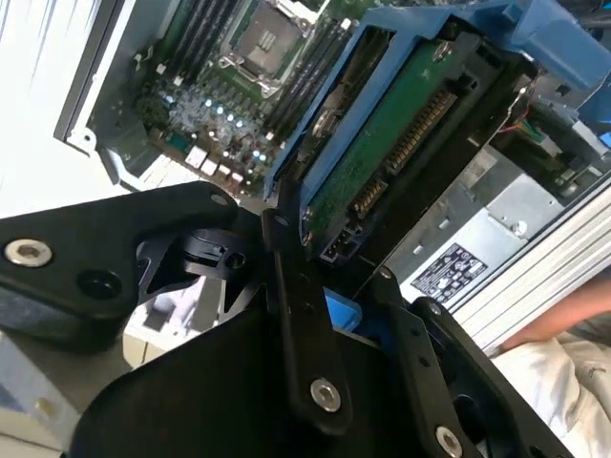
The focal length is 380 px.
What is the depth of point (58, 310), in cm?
5.7
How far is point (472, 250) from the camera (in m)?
0.369
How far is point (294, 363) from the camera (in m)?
0.066
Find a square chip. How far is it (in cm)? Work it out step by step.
Location: (270, 37)
Endpoints: (246, 30), (293, 55)
Apparent span = √((293 − 246)² + (55 − 30)²) = 53 px
True span ≈ 5.6 cm
Depth = focal length × true span / apparent span = 380 × 5.6 / 53 = 40.2 cm
